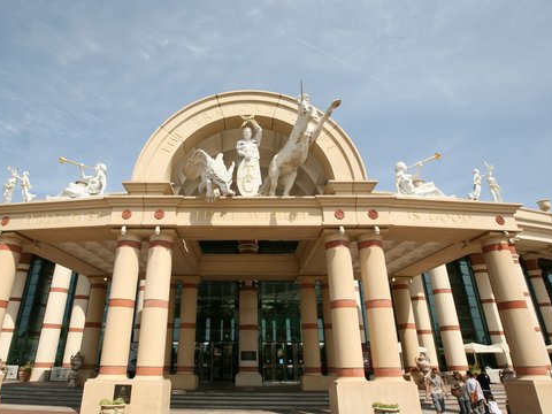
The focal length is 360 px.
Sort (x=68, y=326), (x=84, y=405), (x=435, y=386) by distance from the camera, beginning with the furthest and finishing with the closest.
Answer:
1. (x=68, y=326)
2. (x=435, y=386)
3. (x=84, y=405)

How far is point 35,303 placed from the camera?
1078 inches

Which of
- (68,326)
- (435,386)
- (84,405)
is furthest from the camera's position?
(68,326)

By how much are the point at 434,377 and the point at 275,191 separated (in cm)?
918

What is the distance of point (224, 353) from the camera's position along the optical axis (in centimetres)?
2446

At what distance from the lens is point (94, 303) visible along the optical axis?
62.9ft

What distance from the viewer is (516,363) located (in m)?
13.3

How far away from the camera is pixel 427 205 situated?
14053 mm

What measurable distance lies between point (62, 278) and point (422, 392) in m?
23.4

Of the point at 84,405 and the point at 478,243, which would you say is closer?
the point at 84,405

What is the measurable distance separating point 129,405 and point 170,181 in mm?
7859

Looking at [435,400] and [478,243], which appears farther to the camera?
[478,243]

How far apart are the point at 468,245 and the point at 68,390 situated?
63.9 ft

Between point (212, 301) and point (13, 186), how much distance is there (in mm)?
15837

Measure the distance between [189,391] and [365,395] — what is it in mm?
9189

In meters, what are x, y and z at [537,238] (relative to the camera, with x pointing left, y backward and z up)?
(-17.26, -25.06, -2.09)

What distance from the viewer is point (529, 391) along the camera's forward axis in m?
12.4

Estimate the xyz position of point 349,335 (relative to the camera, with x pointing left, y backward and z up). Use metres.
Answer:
(-2.41, -12.15, -4.28)

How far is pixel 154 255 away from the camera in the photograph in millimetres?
12689

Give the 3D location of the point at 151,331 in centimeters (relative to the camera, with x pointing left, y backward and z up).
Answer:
(419, -1171, -418)

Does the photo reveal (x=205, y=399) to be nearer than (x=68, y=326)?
Yes

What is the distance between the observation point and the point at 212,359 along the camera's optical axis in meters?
24.2

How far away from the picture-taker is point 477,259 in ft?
86.0
